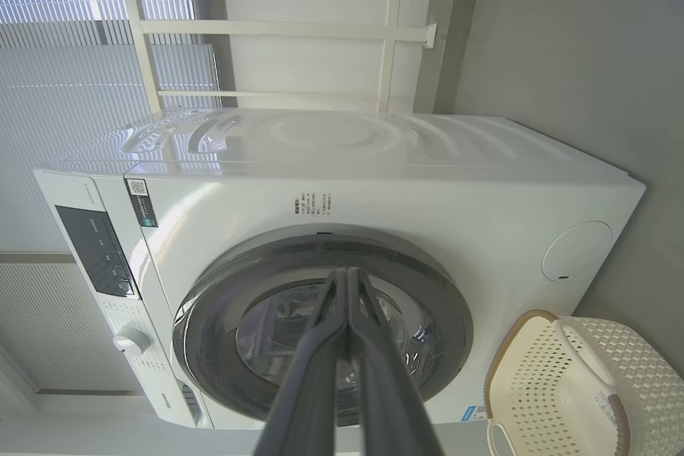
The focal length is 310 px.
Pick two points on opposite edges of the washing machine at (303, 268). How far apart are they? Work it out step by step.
Physical size ≈ 74.7 cm
Opposite edges: (80, 268), (598, 268)
Apparent size = 598 − 80 = 518 px
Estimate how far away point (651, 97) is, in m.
0.386
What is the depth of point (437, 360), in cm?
48.6
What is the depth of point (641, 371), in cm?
33.1
